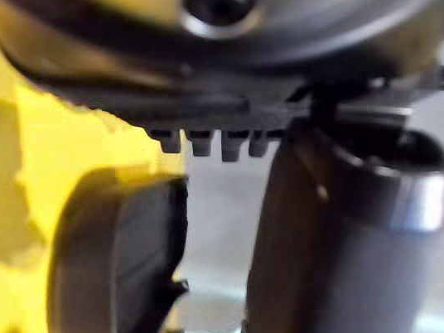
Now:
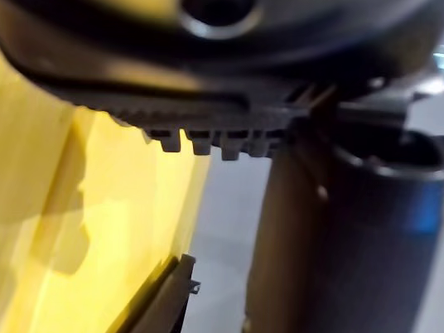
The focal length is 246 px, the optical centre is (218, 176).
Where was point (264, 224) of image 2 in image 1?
on the gripper
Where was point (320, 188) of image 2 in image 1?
on the gripper
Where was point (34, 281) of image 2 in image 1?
out of view
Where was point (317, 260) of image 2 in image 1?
on the gripper
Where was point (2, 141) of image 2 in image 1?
out of view
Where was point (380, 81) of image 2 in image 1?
on the gripper
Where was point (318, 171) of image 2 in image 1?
on the gripper
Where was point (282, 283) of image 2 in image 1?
on the gripper
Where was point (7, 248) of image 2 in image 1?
out of view
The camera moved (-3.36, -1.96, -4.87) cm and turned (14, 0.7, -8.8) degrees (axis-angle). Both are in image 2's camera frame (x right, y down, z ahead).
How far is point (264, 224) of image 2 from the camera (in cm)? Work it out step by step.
Same point in image 1: it moves with the camera, so can't triangulate
Depth by eye ≈ 6.8 cm
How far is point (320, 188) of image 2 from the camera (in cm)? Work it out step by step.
Same point in image 1: it moves with the camera, so can't triangulate
Depth by eye ≈ 4.8 cm
